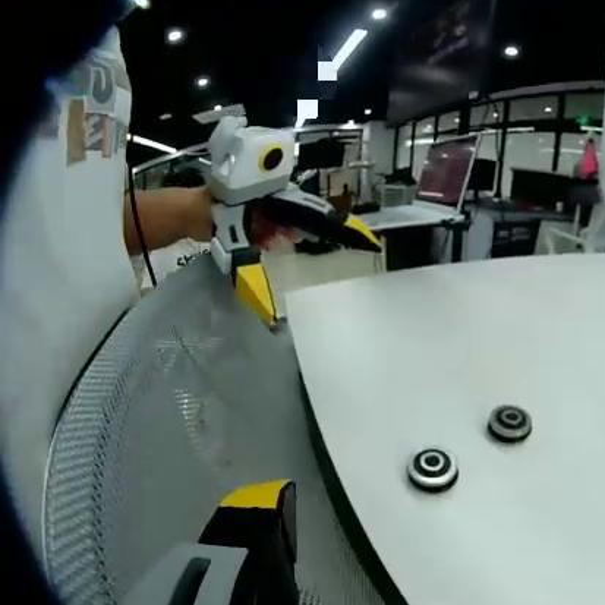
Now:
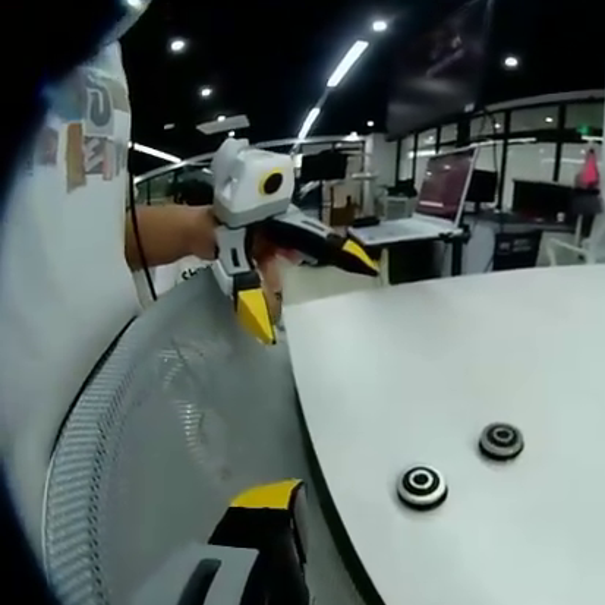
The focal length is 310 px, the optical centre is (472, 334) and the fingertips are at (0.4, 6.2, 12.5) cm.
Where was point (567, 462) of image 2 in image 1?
[574, 446]
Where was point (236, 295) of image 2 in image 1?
[235, 271]
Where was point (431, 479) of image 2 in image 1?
[442, 461]
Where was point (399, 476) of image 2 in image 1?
[409, 458]
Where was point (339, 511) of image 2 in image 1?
[347, 494]
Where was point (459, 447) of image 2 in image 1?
[468, 429]
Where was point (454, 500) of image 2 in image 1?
[465, 483]
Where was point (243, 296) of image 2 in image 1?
[243, 272]
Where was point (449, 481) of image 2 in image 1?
[460, 463]
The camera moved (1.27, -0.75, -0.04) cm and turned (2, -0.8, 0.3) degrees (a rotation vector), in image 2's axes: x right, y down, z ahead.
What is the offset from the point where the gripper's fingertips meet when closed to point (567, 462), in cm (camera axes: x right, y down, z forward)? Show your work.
In image 1: (574, 446)
Lens distortion: noticeable, but triangulation still works here
Without the rotation = (574, 446) rotated by (-2, 0.8, -0.3) degrees = (581, 458)
Shift in x = 581 - 567 = 14 px
Pixels from centre = 581 - 472 = 109 px
Depth = (focal length × move right - pixels from centre × move ahead) / shift = (310 × 1.27 - 109 × (-0.04)) / 14 = (393.7 - (-4.36)) / 14 = 398.06 / 14 = 28.4 cm
Right of the camera ≈ 9.6 cm
Down from the camera ≈ 12.9 cm
From the fingertips = (right, down, depth) - fingertips = (9.6, 12.9, 28.4) - (0.4, 6.2, 12.5) = (9.2, 6.7, 15.9) cm
Would closing now pinch that exact spot? no
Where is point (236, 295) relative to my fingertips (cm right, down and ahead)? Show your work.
In image 1: (235, 271)
Lens distortion: too large to triangulate
Estimated depth ≈ 20.2 cm
Right of the camera ≈ -19.6 cm
Down from the camera ≈ -3.2 cm
From the fingertips = (right, down, depth) - fingertips = (-19.6, -3.2, 20.2) - (0.4, 6.2, 12.5) = (-20.0, -9.4, 7.7) cm
Would closing now pinch that exact spot? no
